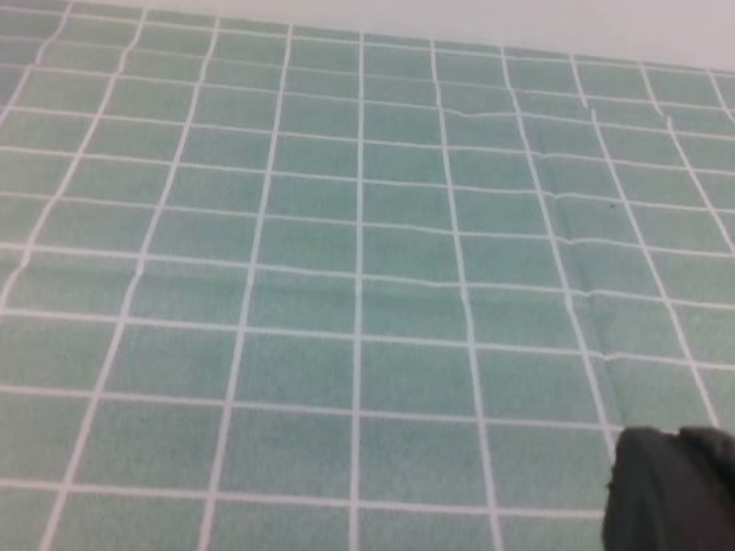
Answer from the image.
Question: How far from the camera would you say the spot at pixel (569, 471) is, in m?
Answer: Depth: 0.321 m.

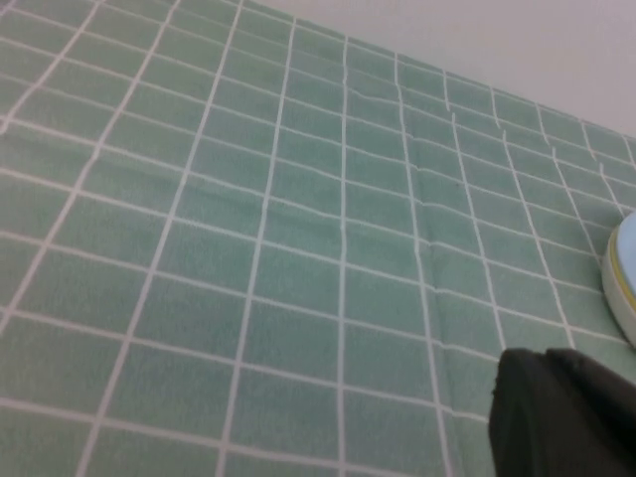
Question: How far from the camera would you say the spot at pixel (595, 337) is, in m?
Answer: Depth: 0.393 m.

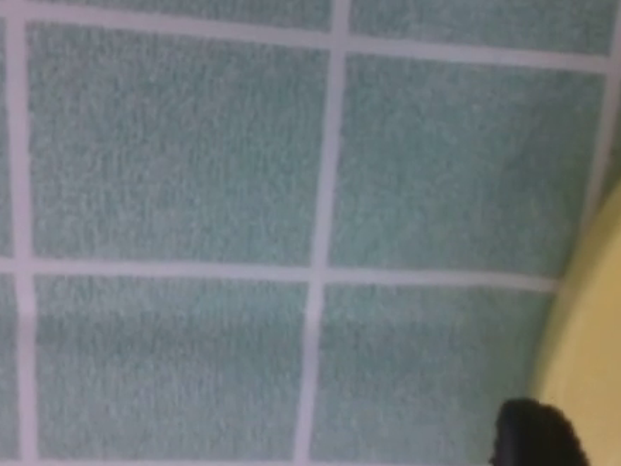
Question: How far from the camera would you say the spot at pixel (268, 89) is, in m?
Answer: Depth: 0.147 m.

